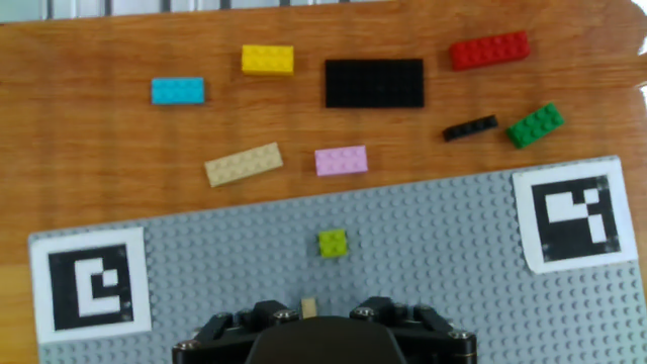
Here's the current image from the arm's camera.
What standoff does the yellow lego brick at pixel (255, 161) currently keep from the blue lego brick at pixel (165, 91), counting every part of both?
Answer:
3.7 centimeters
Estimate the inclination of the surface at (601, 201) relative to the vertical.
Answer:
89 deg
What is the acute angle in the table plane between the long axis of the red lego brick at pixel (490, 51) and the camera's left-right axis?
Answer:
11 deg
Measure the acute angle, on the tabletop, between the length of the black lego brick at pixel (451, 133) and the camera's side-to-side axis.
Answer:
15 deg
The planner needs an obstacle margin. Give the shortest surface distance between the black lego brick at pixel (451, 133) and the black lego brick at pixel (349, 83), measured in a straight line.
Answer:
2.1 centimeters
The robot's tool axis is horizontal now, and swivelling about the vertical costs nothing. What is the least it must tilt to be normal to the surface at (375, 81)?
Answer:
90 deg
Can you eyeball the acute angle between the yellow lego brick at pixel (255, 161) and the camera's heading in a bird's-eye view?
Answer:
75 deg
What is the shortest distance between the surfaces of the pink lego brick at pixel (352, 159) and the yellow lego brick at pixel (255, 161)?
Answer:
2.3 centimeters
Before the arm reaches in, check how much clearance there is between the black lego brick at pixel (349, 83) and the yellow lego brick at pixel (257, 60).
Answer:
2.1 centimeters
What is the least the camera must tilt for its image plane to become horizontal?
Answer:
5 deg
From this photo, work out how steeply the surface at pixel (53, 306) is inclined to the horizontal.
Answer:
1 deg
